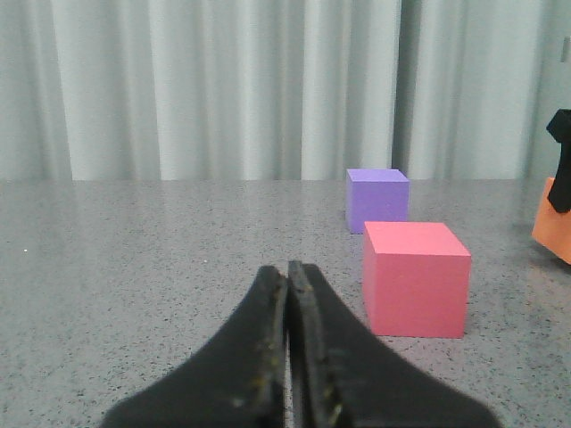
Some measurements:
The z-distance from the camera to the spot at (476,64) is 69 cm.
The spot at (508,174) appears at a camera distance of 72 cm.
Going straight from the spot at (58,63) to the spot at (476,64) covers 64 cm.
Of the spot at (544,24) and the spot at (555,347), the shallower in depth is the spot at (555,347).
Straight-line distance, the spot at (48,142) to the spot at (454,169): 68 cm.
